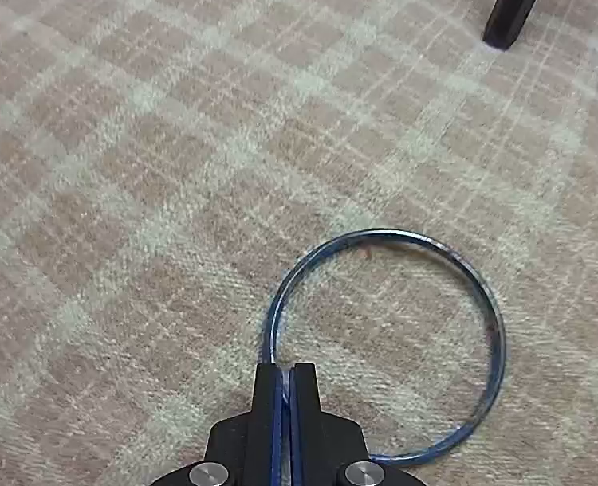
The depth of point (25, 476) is 0.116 metres.
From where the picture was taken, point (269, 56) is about 0.185 metres away.
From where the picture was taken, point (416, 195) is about 0.158 metres away.
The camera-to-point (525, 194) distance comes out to 0.159 metres.
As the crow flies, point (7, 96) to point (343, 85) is 0.142 metres.
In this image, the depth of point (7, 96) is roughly 0.179 metres.
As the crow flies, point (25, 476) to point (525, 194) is 0.185 metres.
